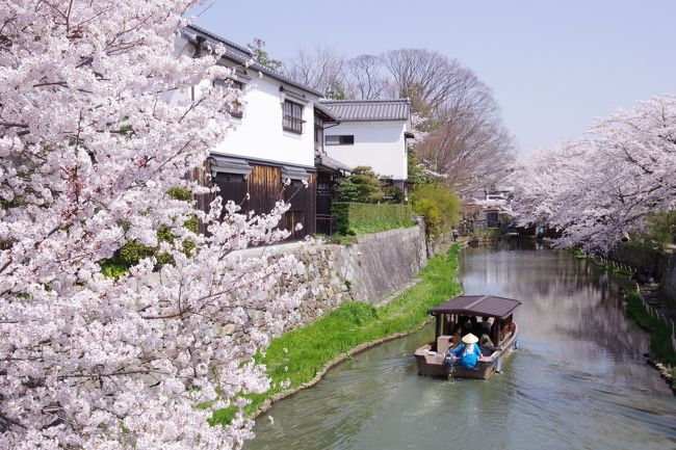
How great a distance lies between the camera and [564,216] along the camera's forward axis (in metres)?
27.8

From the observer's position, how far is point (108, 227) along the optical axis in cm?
408

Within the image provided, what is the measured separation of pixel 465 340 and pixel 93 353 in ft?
41.1

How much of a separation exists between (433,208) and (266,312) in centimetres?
3601

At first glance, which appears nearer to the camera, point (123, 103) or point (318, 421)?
point (123, 103)

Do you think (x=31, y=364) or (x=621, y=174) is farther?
(x=621, y=174)

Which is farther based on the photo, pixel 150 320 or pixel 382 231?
pixel 382 231

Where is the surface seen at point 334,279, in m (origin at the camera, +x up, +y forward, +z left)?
(-1.80, 20.42, 0.12)

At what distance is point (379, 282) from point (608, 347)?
9.07 meters

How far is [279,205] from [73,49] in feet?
8.56

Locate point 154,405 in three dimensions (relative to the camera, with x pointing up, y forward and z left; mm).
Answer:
(-1323, 4484, 1342)

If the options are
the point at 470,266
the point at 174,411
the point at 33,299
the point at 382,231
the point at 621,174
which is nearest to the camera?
the point at 33,299

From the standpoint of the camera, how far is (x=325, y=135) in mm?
38281

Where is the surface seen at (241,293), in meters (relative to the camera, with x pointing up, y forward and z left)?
(-0.58, 5.22, 0.82)

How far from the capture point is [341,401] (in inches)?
526

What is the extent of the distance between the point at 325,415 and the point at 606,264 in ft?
104

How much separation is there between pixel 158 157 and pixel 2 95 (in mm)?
1141

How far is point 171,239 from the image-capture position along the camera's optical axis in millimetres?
11445

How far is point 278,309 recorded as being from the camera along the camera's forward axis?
5.62 m

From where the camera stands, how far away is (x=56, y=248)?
374cm

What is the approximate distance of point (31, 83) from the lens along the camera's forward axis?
421 centimetres

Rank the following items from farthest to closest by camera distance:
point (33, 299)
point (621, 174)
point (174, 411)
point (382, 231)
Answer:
point (382, 231) → point (621, 174) → point (174, 411) → point (33, 299)

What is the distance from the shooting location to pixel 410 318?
2161cm
